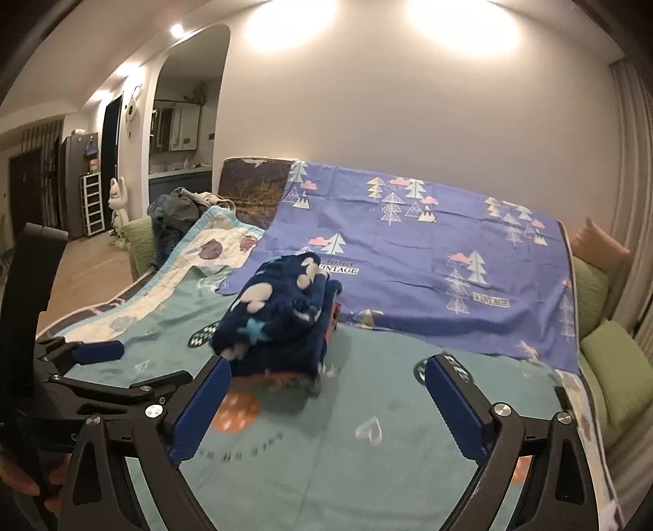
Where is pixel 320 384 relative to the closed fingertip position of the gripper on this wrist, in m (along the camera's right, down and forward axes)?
(-0.011, 0.138, 0.298)

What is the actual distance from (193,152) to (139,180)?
124.8cm

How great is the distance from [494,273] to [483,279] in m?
0.075

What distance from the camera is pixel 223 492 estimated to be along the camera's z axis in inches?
8.78

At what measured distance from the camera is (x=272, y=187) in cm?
121.4

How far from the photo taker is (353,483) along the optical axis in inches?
10.30

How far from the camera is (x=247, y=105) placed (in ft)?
4.222

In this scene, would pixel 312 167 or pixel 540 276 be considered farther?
pixel 312 167

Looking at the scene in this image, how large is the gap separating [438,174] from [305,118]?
2.598ft

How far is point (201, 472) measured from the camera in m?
0.244

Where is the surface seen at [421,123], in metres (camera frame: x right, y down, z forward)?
(0.482, -0.823, 1.028)

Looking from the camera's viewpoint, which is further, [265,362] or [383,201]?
[383,201]

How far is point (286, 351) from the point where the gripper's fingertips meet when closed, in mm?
283

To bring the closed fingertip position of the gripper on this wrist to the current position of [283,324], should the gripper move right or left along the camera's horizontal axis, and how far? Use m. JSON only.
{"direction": "left", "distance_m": 0.070}

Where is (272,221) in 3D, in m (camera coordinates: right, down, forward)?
(-0.257, -0.308, 1.178)

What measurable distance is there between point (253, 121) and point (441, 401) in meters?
1.716

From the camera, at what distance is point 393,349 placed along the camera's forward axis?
1.750ft

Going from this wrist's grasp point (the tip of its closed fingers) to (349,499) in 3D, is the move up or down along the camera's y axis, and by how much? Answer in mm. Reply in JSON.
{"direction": "down", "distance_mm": 236}

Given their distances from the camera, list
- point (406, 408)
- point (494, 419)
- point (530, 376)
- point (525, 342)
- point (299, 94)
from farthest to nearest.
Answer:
point (299, 94) → point (525, 342) → point (530, 376) → point (406, 408) → point (494, 419)

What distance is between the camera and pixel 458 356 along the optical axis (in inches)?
20.57

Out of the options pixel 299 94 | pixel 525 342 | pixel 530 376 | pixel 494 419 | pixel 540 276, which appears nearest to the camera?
pixel 494 419

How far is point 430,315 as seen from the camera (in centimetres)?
72.8

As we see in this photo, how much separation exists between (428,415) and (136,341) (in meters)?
0.744

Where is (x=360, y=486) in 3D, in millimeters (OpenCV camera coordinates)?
(45, 265, 257)

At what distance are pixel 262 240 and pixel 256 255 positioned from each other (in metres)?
0.097

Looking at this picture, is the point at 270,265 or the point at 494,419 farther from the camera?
the point at 270,265

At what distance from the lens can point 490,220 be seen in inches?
37.69
